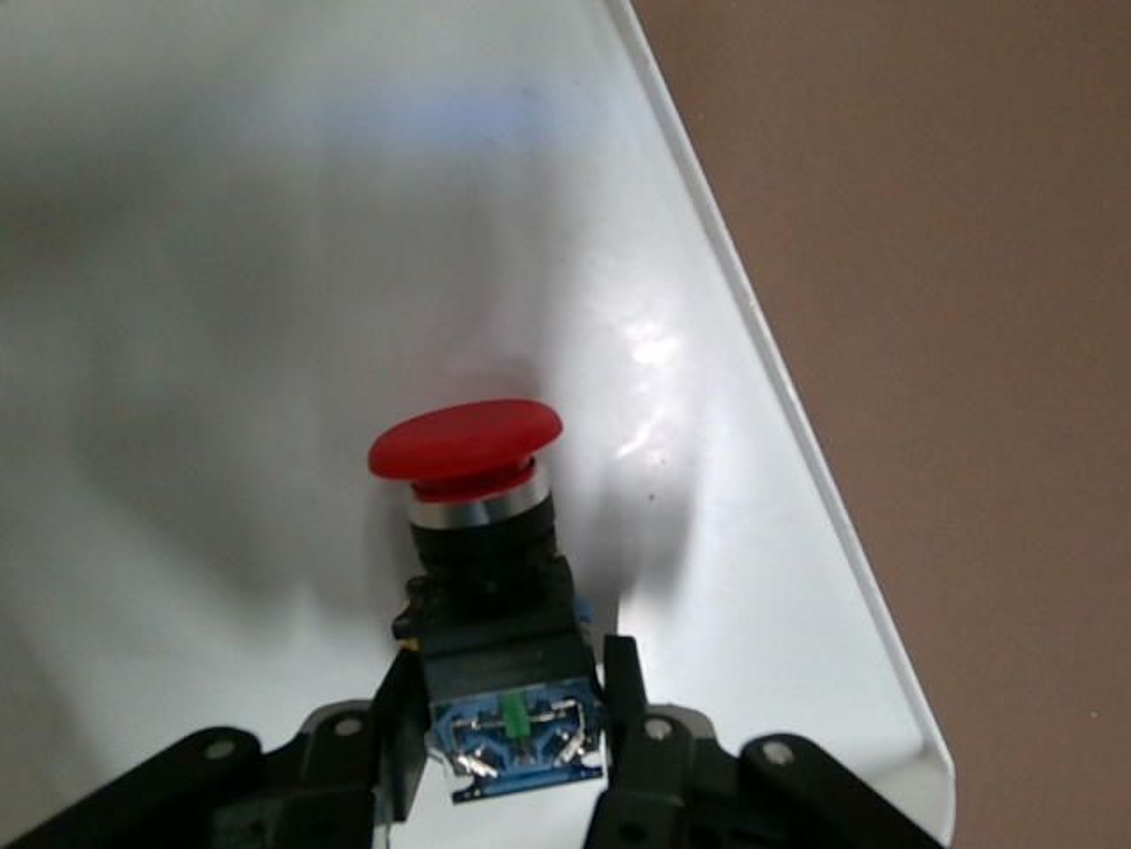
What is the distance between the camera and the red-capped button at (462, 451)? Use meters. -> around 0.134 m
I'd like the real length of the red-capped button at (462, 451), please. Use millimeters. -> around 38 mm
